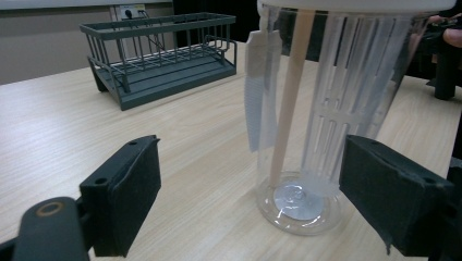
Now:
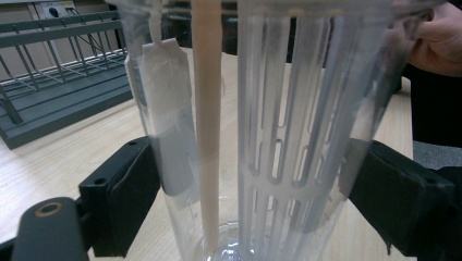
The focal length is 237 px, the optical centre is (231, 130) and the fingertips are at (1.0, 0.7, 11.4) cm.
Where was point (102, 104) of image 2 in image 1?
[183, 86]
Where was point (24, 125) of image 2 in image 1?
[132, 94]
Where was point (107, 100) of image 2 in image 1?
[186, 83]
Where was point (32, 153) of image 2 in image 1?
[137, 114]
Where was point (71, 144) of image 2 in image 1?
[163, 111]
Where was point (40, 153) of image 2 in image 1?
[143, 115]
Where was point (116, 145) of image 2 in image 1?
[195, 116]
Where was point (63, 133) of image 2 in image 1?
[157, 103]
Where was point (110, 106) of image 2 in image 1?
[188, 88]
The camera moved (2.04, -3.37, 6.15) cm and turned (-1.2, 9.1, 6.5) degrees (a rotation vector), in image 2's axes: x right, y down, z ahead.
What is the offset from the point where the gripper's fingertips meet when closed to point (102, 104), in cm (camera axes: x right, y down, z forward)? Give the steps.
Same point in image 1: (183, 86)
Lens distortion: small
With the camera's turn undone = (183, 86) rotated by (1.2, -9.1, -6.5) degrees = (137, 87)
Disparity in x = 137 - 102 = 35 px
Pixels from centre = 137 - 231 = -94 px
Depth = (focal length × move right - pixels from centre × move ahead) / disparity = (237 × 2.04 - (-94) × 6.15) / 35 = (483.48 - (-578.1)) / 35 = 1061.58 / 35 = 30.3 cm
Right of the camera = (x - centre x) × depth / focal length = (102 - 231) × 30.3 / 237 = -16.5 cm
Down from the camera = (y - centre y) × depth / focal length = (104 - 130) × 30.3 / 237 = -3.3 cm
Offset = (right, down, depth) - fingertips = (-16.5, -3.3, 30.3) - (1.0, 0.7, 11.4) = (-17.5, -4.0, 18.9) cm
Between the fingers? no
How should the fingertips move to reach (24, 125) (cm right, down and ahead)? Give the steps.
Same point in image 1: (132, 94)
Lens distortion: small
With the camera's turn undone = (132, 94) rotated by (1.2, -9.1, -6.5) degrees = (80, 100)
Disparity in x = 80 - 24 = 56 px
Pixels from centre = 80 - 231 = -151 px
Depth = (focal length × move right - pixels from centre × move ahead) / disparity = (237 × 2.04 - (-151) × 6.15) / 56 = (483.48 - (-928.65)) / 56 = 1412.13 / 56 = 25.2 cm
Right of the camera ≈ -22.2 cm
Down from the camera ≈ -0.6 cm
Offset = (right, down, depth) - fingertips = (-22.2, -0.6, 25.2) - (1.0, 0.7, 11.4) = (-23.2, -1.3, 13.8) cm
Between the fingers? no
